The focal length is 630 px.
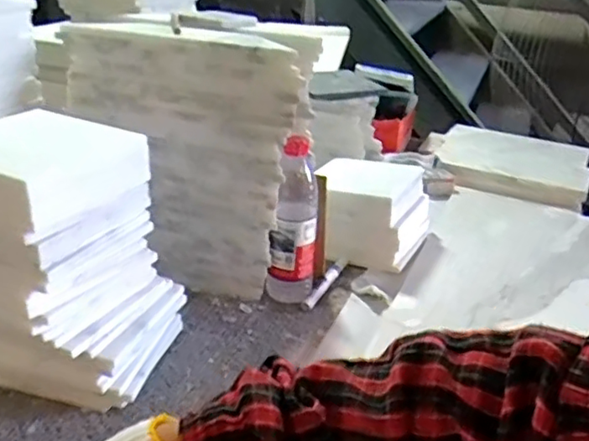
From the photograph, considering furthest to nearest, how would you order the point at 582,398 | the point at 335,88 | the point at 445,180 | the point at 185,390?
the point at 445,180, the point at 335,88, the point at 185,390, the point at 582,398

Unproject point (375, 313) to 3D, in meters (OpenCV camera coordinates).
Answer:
(0.108, 0.124, 0.839)

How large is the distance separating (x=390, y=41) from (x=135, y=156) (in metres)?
1.798

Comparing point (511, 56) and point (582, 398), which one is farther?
point (511, 56)

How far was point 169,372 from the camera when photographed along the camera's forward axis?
72.1 centimetres

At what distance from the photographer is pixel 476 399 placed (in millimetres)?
317

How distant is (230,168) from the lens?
0.793 meters

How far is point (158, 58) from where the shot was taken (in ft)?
2.494

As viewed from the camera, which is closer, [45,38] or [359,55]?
[45,38]

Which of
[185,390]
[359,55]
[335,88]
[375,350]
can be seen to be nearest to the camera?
[185,390]

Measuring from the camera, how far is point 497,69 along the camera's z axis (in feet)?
7.758

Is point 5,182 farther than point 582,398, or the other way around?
point 5,182

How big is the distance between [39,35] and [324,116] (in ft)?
1.700

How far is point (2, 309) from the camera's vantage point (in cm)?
60.6

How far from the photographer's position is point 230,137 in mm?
778

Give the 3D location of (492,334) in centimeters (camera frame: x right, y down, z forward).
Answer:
(10.8, 6.3, 34.5)

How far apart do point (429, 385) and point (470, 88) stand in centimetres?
245.8

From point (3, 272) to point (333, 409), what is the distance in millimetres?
390

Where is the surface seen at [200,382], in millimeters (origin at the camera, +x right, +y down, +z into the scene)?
(-105, 181, 701)

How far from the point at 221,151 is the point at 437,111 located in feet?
4.945

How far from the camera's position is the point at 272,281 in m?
0.871

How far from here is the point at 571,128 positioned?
2.399 metres

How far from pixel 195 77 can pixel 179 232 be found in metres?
0.221
